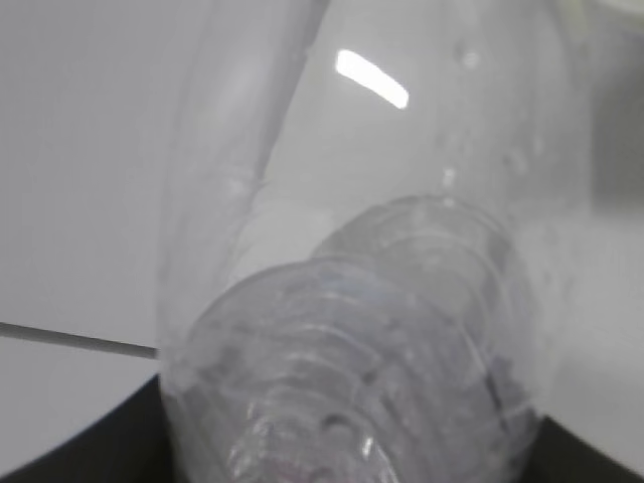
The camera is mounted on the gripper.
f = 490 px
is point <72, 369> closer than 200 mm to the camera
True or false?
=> false
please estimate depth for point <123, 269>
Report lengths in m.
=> 0.335 m
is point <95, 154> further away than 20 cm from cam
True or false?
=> true
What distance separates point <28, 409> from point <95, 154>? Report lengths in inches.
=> 6.6 in
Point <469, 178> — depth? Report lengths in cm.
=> 25.7 cm
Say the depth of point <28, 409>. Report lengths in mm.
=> 318 mm
